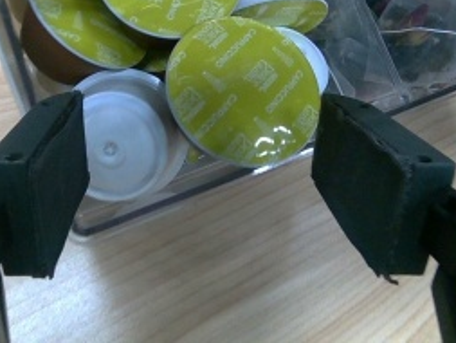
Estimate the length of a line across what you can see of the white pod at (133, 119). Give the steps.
Physical size ≈ 4.7 cm
Opposite edges: (128, 68), (141, 196)
Size in pixels = √((141 - 128)² + (196 - 68)²) = 129 px
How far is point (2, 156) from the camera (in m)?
0.073
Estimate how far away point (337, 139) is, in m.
0.097
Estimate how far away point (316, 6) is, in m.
0.156
